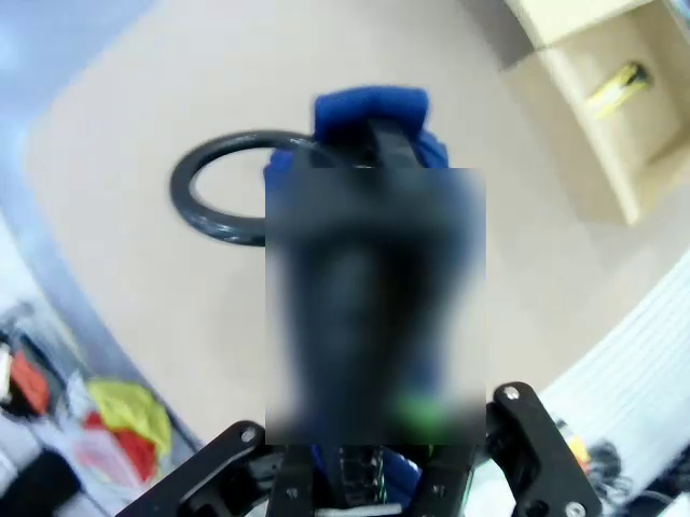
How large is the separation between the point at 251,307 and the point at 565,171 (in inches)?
13.64

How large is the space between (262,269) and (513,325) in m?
0.27

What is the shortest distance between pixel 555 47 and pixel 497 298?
254mm

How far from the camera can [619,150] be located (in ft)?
1.21

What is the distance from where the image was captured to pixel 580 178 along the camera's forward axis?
1.102ft

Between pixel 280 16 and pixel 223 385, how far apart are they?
0.38 m

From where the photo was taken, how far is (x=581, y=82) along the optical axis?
0.35 m

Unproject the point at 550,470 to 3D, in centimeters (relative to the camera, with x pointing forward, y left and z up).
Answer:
(8.0, -5.2, -5.2)

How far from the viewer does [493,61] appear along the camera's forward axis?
346 millimetres

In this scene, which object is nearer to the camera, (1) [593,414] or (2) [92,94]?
(2) [92,94]

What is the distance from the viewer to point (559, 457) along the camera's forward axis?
0.08 metres

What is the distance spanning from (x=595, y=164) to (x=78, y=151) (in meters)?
0.51

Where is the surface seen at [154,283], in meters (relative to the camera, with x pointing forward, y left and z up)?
(0.365, 0.194, -0.020)

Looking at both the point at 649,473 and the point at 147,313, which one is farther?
the point at 649,473

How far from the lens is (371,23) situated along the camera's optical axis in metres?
0.33

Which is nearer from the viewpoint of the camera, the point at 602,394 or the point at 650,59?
the point at 650,59

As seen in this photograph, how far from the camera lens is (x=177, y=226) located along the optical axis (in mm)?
357

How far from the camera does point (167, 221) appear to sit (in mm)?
356

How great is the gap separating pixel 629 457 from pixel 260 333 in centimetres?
80.0

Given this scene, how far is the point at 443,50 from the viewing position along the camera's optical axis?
34.2cm

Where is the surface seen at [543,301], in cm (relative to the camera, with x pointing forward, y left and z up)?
(39.2, -21.6, -4.1)

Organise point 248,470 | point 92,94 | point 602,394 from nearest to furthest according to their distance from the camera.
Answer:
point 248,470
point 92,94
point 602,394

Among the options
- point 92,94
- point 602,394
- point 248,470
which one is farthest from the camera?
point 602,394
